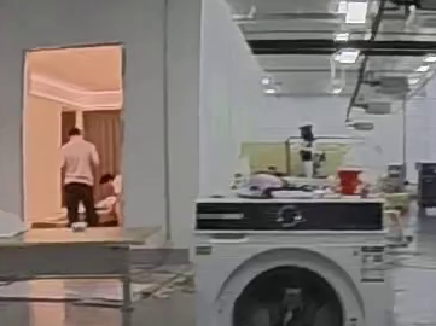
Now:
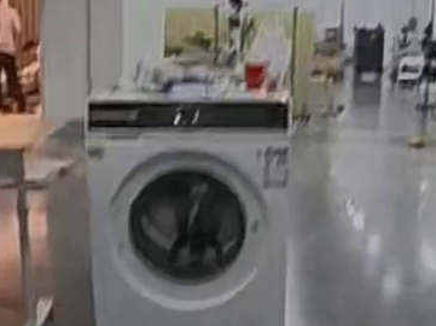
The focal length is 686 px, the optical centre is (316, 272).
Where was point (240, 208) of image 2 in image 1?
[338, 305]
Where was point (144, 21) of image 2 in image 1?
[220, 153]
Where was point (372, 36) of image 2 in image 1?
[435, 171]
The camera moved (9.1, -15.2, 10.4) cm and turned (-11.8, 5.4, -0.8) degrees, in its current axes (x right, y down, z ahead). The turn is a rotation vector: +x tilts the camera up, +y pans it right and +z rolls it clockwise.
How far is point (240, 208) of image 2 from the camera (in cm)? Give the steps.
In image 1: (338, 305)
Lens distortion: small
Corrected for the turn = (338, 305) rotated by (11.8, -5.4, 0.8) degrees = (273, 162)
Shift in y = 162 − 208 = -46 px
Pixels from centre = 162 − 272 = -110 px
Depth = (focal length × move down − pixels from centre × move ahead) / shift = (686 × (-15.2) − (-110) × 10.4) / (-46) = (-10427.2 − (-1144)) / (-46) = -9283.2 / (-46) = 201.8 cm
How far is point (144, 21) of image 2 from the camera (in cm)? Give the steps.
In image 1: (220, 153)
Lens distortion: too large to triangulate
Depth by eye ≈ 683.8 cm
